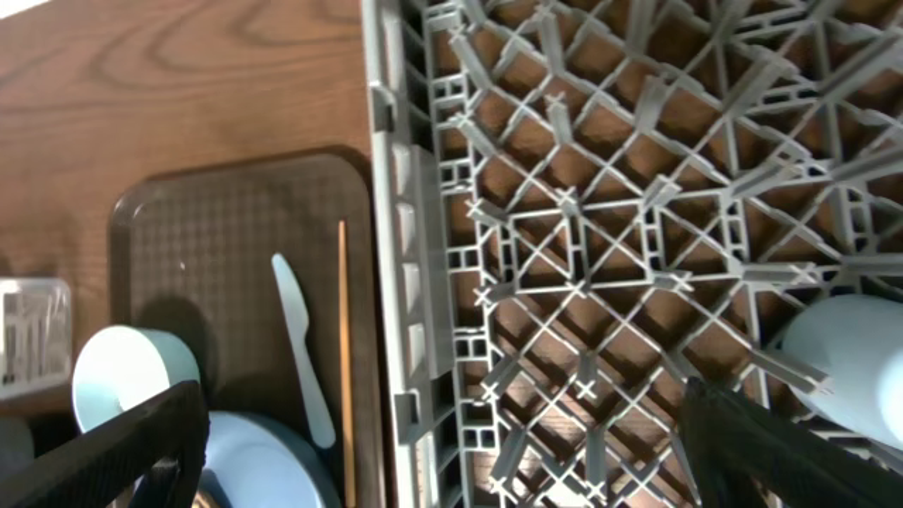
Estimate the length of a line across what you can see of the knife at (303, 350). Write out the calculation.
Real size: about 16.9 cm
Endpoints: (282, 256), (325, 447)
Apparent size = sqrt((325 - 282)^2 + (447 - 256)^2) = 196 px
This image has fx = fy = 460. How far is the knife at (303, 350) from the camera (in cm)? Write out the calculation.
Distance = focal length * real size / apparent size = 460 * 16.9 / 196 = 39.7 cm
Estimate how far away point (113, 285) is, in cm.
47.3
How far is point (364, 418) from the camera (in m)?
0.379
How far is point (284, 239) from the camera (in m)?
0.411
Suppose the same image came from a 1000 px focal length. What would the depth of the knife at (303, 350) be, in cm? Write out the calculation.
Distance = focal length * real size / apparent size = 1000 * 16.9 / 196 = 86.2 cm
